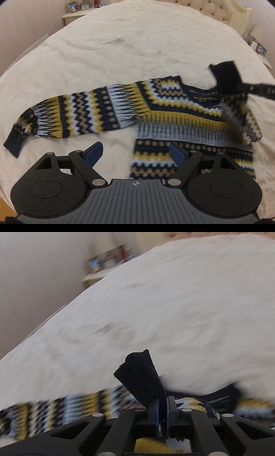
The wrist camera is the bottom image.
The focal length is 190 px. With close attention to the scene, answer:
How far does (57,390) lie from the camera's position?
0.48 m

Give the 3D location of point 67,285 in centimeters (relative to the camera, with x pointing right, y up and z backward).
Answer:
(-67.5, 55.7, -165.4)

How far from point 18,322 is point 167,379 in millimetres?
1459

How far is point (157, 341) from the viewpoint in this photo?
1.676ft

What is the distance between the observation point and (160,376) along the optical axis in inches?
16.03

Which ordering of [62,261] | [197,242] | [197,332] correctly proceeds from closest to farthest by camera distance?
[197,332]
[197,242]
[62,261]

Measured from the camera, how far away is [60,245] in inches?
59.23

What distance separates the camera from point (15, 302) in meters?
1.30

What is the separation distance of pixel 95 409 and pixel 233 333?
378mm

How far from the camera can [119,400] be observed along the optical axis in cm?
38.9

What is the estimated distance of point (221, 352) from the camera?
1.297 ft

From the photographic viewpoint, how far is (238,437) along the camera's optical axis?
0.196 ft

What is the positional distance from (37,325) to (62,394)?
1270 mm

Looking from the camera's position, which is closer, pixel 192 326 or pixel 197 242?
pixel 192 326

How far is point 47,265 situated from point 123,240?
2.599 ft

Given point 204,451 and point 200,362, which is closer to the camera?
point 204,451

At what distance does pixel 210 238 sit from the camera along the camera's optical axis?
1.24 metres

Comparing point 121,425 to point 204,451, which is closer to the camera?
point 204,451

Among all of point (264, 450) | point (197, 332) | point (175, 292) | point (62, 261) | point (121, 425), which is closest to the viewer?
point (264, 450)

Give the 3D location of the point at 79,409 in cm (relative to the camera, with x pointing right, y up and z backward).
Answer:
(-13.3, -14.5, -39.5)

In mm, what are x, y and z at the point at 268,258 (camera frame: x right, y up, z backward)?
(668, 474, -750)

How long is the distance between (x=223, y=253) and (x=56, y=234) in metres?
1.45

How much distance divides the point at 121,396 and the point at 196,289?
0.51 m
